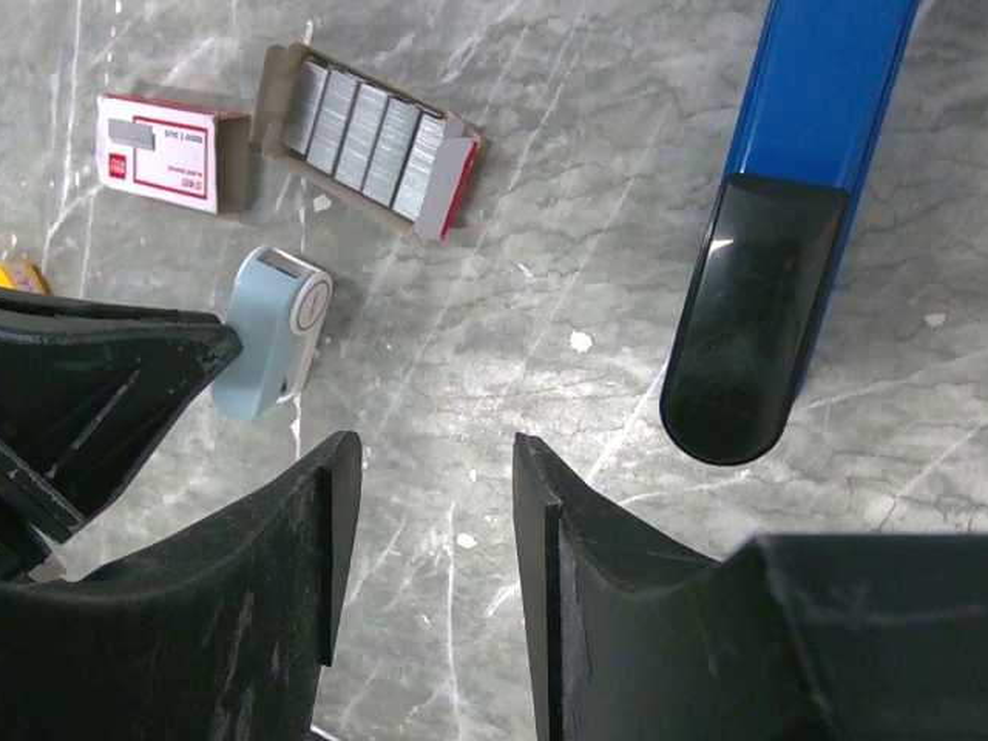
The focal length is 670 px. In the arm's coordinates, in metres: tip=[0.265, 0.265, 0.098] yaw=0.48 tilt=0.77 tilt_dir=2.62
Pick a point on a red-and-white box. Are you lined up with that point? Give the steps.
Red-and-white box: at (173, 147)
Going straight down, the gripper lands at: (569, 365)
Error right in the picture ~ -0.158 m
Error up in the picture ~ 0.075 m
Picture right, in the arm's axes = (cos(yaw), sin(yaw)) = (cos(0.48), sin(0.48)) = (0.887, 0.462)
Picture up, in the arm's axes = (-sin(yaw), cos(yaw)) = (-0.462, 0.887)
Move = error right * picture right + error up * picture up = -0.158 * (0.887, 0.462) + 0.075 * (-0.462, 0.887) = (-0.175, -0.006) m
Goal = tip + move = (0.265, 0.265) + (-0.175, -0.006) = (0.090, 0.259) m
Distance to move = sqrt((-0.175)**2 + (-0.006)**2) = 0.175 m
Lined up (within 0.02 m)? 0.175 >= 0.02, so no
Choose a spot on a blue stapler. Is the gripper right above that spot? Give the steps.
Blue stapler: at (832, 42)
Going straight down, the gripper lands at: (569, 365)
Error right in the picture ~ 0.069 m
Error up in the picture ~ 0.086 m
Picture right, in the arm's axes = (cos(yaw), sin(yaw)) = (cos(0.48), sin(0.48)) = (0.887, 0.462)
Picture up, in the arm's axes = (-sin(yaw), cos(yaw)) = (-0.462, 0.887)
Move = error right * picture right + error up * picture up = 0.069 * (0.887, 0.462) + 0.086 * (-0.462, 0.887) = (0.021, 0.108) m
Goal = tip + move = (0.265, 0.265) + (0.021, 0.108) = (0.286, 0.373) m
Distance to move = sqrt(0.021**2 + 0.108**2) = 0.110 m
Lined up (within 0.02 m)? 0.110 >= 0.02, so no
